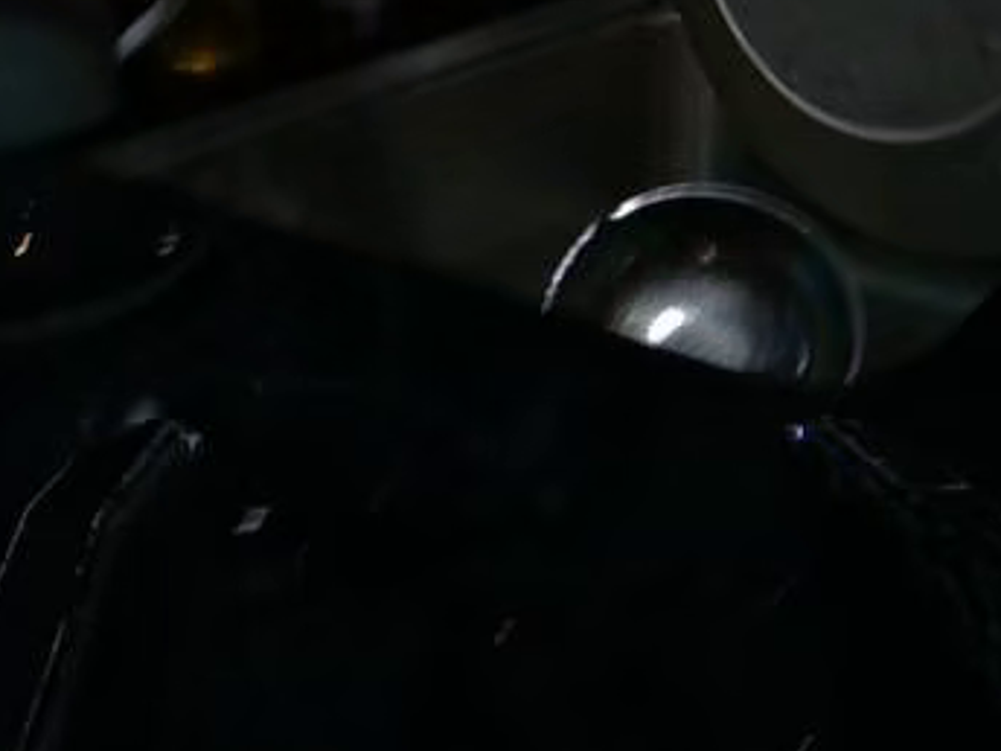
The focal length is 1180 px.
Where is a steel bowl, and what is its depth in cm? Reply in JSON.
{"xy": [711, 286], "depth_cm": 66.3}
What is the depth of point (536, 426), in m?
0.28
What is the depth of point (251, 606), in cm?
22.7
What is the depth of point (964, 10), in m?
0.29
